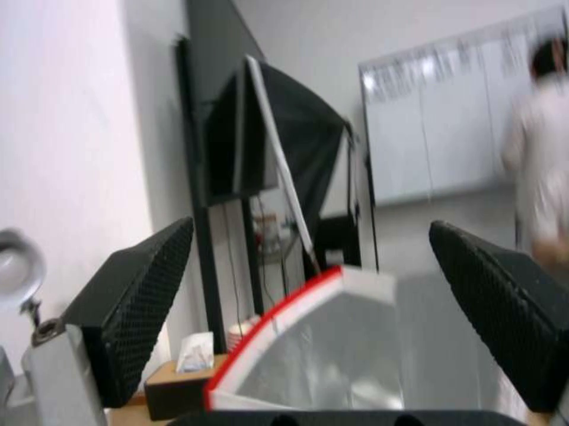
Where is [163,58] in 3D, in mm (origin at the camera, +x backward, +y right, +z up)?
(-941, -403, 388)

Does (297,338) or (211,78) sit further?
(211,78)

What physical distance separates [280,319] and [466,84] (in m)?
2.409

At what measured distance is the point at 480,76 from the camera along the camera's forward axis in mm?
2132

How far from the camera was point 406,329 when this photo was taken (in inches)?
15.12

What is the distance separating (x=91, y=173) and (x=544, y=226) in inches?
72.96

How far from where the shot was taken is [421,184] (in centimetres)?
227.5

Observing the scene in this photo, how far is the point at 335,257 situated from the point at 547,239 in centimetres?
155.2

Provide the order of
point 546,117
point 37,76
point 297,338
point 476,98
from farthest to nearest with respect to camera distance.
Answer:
1. point 476,98
2. point 546,117
3. point 37,76
4. point 297,338

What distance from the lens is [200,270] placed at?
1022mm

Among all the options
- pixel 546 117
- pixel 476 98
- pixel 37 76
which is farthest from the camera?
pixel 476 98

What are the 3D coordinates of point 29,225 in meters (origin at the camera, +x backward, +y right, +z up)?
(-0.856, -0.771, -0.023)

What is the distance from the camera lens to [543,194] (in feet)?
4.394

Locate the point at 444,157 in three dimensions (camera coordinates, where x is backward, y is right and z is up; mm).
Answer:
(-2224, 1233, 337)

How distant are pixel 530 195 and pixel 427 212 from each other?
3.949ft

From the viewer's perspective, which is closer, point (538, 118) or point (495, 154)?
point (538, 118)

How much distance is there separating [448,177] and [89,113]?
2.322m

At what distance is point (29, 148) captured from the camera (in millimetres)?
830

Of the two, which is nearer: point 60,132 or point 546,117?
point 60,132

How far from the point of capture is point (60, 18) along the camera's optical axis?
0.783 meters

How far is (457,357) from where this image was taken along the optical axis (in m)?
0.346

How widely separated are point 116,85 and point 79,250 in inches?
14.89

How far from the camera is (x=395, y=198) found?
2326mm
